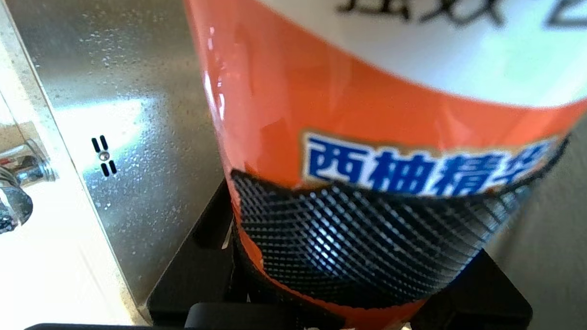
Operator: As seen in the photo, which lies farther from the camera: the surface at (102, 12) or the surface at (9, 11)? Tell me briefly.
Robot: The surface at (102, 12) is further away.
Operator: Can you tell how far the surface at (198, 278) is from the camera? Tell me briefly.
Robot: I'd say 7.8 cm.
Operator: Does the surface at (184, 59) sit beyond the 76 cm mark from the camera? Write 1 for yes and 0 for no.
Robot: 0
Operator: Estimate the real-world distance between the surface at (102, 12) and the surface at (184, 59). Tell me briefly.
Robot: Straight line: 10.2 cm.
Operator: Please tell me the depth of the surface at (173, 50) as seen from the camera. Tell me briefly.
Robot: Roughly 38.1 cm.
